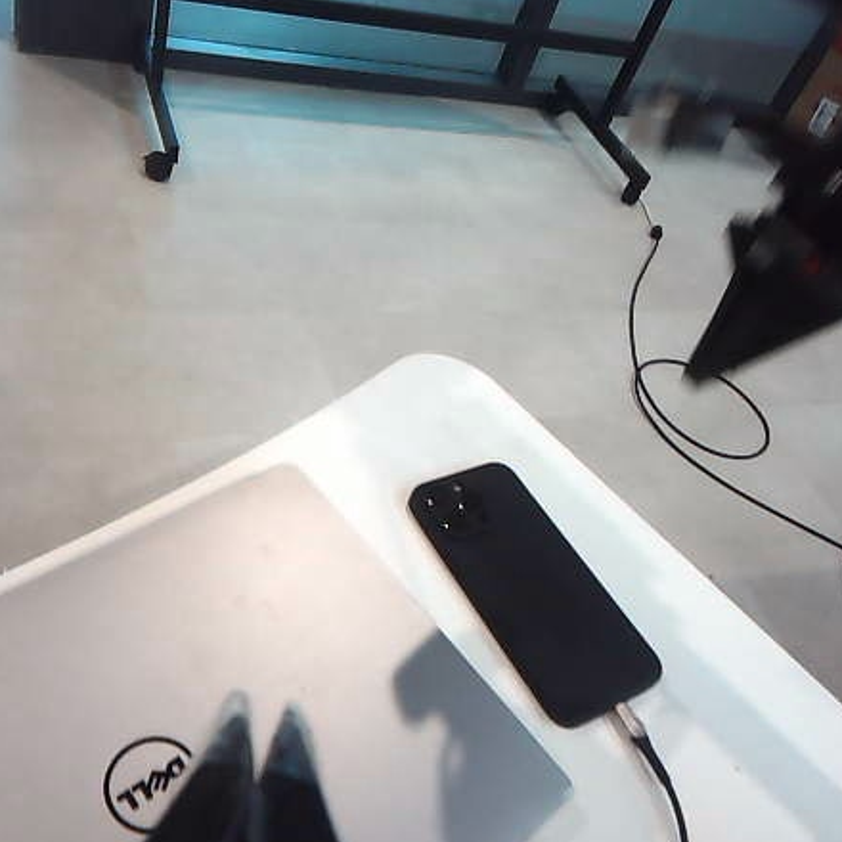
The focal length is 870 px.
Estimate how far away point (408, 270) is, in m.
1.87
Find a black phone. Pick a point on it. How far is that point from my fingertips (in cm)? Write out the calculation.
Where the fingertips would meet: at (260, 746), depth: about 9.5 cm
Black phone: at (529, 586), depth: about 49.4 cm
Forward = object depth - fingertip depth = 49.4 - 9.5 = 39.9 cm
Right of the fingertips: about 11.4 cm
Down from the fingertips: about 6.9 cm
Distance = sqrt(forward^2 + right^2 + down^2) = sqrt(39.9^2 + 11.4^2 + 6.9^2) = 42.1 cm
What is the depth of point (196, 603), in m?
0.43
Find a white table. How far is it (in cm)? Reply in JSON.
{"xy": [758, 701], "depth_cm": 49.8}
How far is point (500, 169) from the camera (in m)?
2.29
